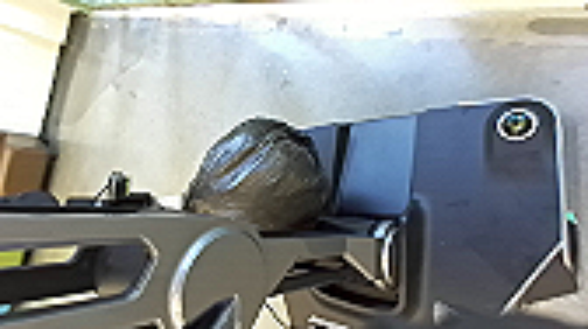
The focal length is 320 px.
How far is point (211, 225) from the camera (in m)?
0.279
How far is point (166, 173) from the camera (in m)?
1.763
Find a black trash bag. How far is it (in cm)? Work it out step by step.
Position in the image: (260, 187)
Edges: (205, 158), (327, 190)
Apparent span = √((327 - 205)² + (190 - 158)²) = 126 px
Actual span ≈ 21.9 cm
Depth = focal length × actual span / apparent span = 320 × 21.9 / 126 = 55.6 cm
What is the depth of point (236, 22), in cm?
153.0
